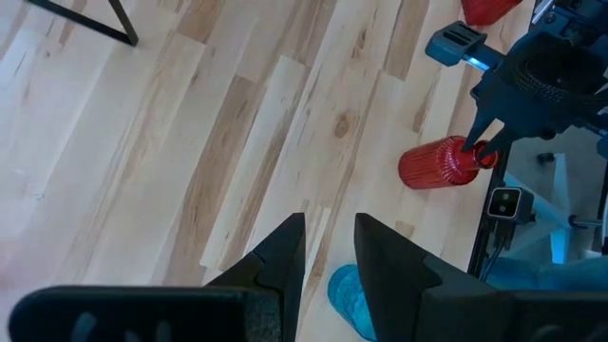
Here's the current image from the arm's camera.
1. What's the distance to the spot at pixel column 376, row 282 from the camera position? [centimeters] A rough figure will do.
8 cm
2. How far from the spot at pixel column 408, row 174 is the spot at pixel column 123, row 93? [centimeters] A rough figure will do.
36 cm
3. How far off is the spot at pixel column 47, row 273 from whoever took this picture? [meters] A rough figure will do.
0.32 m
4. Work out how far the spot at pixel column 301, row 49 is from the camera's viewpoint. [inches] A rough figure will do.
16 in
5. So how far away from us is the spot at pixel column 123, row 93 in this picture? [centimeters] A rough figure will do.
35 cm
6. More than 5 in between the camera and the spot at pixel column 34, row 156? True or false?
true
